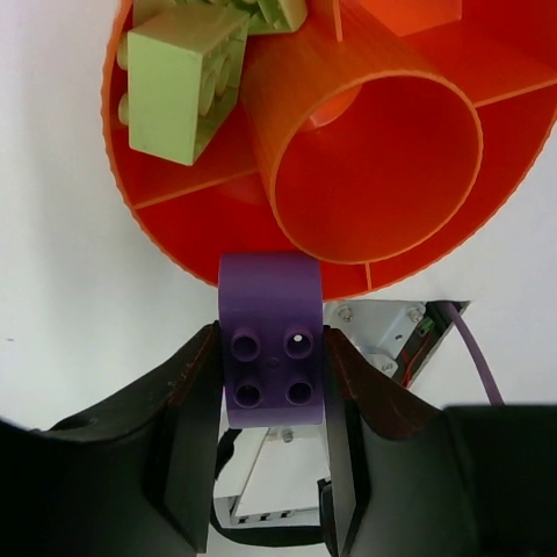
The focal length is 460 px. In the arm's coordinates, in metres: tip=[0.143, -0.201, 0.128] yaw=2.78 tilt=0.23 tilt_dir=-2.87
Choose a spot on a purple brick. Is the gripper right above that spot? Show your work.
Purple brick: pixel (270, 304)
Spot straight below the gripper: (273, 335)
Error right in the picture ≈ -0.001 m
Error up in the picture ≈ 0.017 m
Picture right, in the arm's axes = (cos(yaw), sin(yaw)) = (cos(2.78), sin(2.78)) = (-0.935, 0.354)
Picture up, in the arm's axes = (-sin(yaw), cos(yaw)) = (-0.354, -0.935)
Move = error right · picture right + error up · picture up = -0.001 · (-0.935, 0.354) + 0.017 · (-0.354, -0.935) = (-0.005, -0.016) m
New position = tip + move = (0.143, -0.201) + (-0.005, -0.016) = (0.138, -0.217) m
Distance to move = √((-0.005)² + (-0.016)²) = 0.017 m
Lined up (within 0.02 m)? 0.017 < 0.02, so yes
